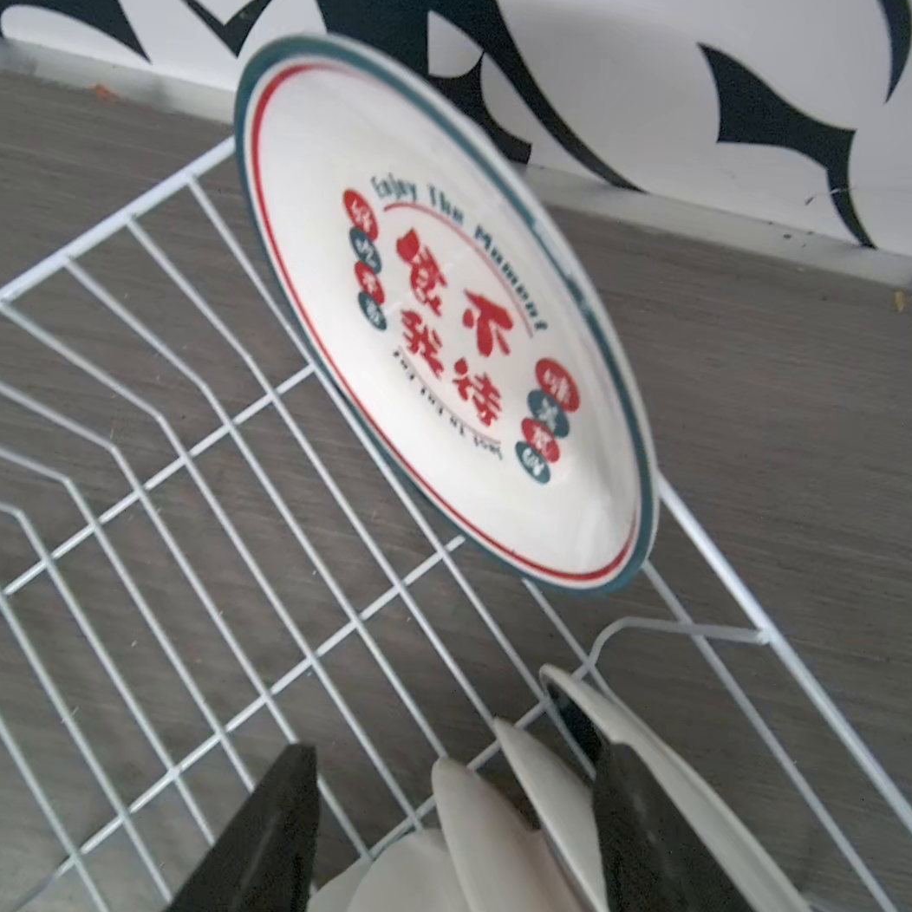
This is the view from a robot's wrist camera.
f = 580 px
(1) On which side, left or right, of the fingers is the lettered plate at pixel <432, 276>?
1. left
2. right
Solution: 1
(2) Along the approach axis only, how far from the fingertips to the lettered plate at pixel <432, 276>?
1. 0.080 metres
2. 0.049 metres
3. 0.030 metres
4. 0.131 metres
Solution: 4
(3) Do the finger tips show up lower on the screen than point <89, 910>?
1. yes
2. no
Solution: 2
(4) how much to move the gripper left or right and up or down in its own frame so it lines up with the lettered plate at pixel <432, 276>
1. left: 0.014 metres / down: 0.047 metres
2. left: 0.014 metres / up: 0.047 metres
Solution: 2
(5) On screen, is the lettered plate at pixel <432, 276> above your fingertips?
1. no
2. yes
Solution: 2
